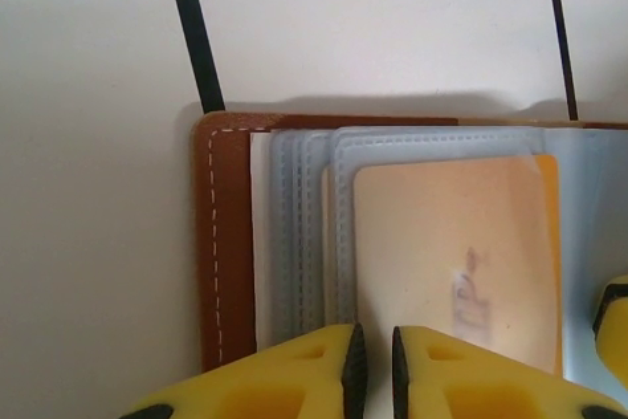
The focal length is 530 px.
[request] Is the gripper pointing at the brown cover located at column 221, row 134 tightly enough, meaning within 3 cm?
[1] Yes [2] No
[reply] [2] No
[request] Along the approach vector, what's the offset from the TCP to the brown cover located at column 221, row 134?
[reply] 0.011 m.
